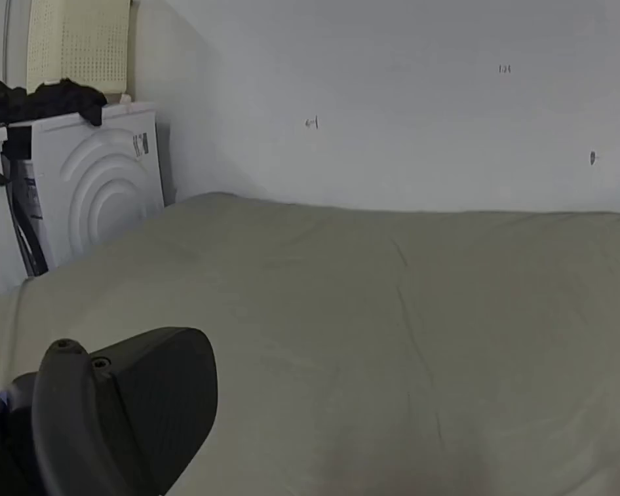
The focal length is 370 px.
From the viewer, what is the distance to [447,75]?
40.18 inches

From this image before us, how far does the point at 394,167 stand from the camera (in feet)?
3.928

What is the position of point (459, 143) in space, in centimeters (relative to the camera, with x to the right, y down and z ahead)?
(47.6, -33.5, 109.5)

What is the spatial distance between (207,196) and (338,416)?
1024 mm

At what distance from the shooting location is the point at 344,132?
3.958ft

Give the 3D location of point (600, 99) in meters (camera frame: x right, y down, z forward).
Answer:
(0.933, -0.461, 0.873)

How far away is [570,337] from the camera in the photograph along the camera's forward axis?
499mm

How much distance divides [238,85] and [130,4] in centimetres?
69.6

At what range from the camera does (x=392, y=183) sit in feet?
4.007

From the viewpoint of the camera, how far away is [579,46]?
829mm

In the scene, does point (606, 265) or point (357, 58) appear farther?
point (357, 58)

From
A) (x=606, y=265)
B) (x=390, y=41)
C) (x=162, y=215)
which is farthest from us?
(x=162, y=215)

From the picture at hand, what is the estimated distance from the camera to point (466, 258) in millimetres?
802

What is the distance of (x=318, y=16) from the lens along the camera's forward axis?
1078mm

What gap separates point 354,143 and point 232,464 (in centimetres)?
103.9

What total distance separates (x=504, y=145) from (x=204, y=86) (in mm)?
1119

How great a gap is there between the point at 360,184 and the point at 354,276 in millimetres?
559

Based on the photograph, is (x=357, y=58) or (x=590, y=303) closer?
(x=590, y=303)

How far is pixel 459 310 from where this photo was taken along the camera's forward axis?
0.630 m

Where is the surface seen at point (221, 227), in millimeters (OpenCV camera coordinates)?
(-253, -52, 1064)

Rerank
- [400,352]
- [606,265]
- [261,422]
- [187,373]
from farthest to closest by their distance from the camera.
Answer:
[606,265] > [400,352] > [261,422] > [187,373]

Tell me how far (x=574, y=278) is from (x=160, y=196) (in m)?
1.383
